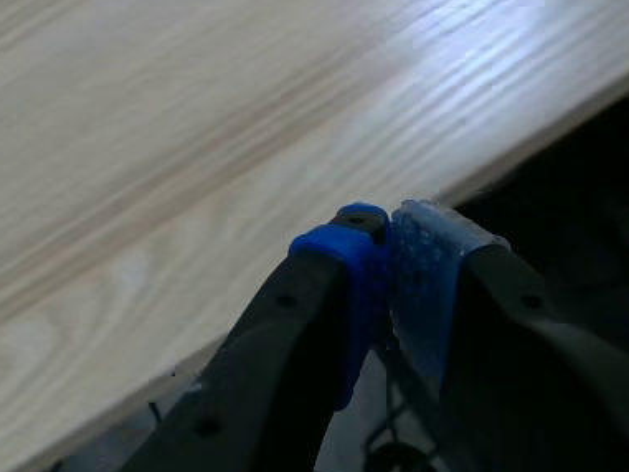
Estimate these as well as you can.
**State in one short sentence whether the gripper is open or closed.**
The gripper is closed, with its fingertips together.

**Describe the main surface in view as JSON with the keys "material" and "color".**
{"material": "wood", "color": "light beige"}

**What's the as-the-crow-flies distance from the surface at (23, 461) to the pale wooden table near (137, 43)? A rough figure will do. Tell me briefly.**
13 centimetres

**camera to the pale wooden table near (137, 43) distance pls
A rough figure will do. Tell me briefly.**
Maybe 21 centimetres.

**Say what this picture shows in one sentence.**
A black gripper with blue-covered fingertips is held near the edge of a bare, pale wooden tabletop, with a dark area beyond it.

